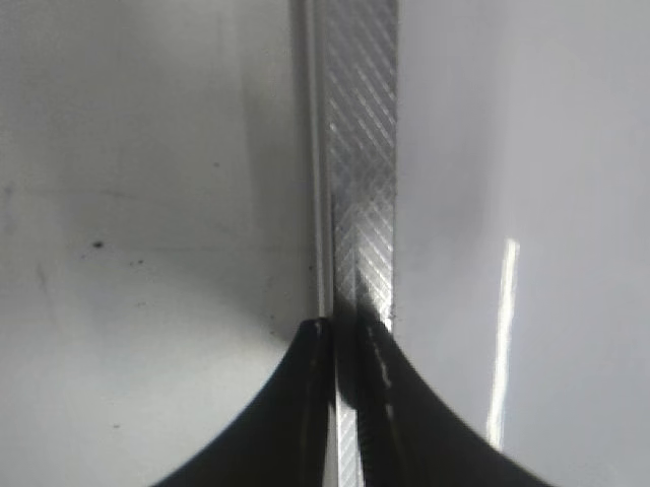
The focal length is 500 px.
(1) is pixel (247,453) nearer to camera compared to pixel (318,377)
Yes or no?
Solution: yes
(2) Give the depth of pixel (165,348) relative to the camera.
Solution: It's roughly 13.4 cm from the lens.
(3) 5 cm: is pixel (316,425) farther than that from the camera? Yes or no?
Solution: yes
